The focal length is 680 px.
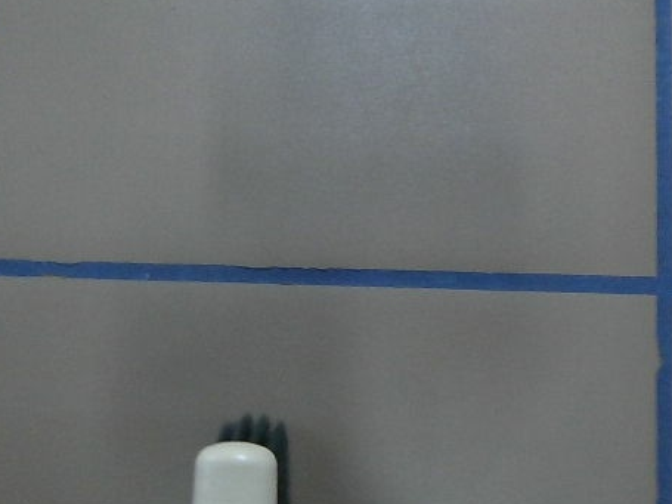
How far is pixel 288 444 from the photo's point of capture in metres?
0.377

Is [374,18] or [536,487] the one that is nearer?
[536,487]

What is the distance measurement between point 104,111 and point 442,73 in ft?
0.644

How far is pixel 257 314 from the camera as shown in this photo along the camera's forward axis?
0.383 m

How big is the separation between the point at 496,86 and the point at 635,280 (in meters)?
0.132

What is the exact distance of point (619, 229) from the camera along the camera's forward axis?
0.372 m

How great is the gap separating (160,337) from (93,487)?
0.289ft

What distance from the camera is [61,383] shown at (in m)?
0.388

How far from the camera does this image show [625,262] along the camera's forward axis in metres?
0.371

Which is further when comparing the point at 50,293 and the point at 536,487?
the point at 50,293

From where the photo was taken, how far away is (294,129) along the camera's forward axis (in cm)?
39.0

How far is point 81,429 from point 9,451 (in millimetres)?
42

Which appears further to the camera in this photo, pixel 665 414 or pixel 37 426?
pixel 37 426

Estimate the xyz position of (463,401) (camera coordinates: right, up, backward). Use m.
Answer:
(0.069, -0.081, -0.372)

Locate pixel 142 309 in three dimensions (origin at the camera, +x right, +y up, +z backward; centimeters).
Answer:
(-10.8, -3.2, -38.8)

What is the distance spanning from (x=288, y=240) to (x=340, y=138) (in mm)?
65

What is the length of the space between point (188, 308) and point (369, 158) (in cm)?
13.2

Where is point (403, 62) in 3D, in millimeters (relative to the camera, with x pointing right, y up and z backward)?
(39, 109, -388)

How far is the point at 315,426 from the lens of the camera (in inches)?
14.81

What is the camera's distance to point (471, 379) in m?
0.372

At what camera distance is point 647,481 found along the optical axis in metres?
0.361
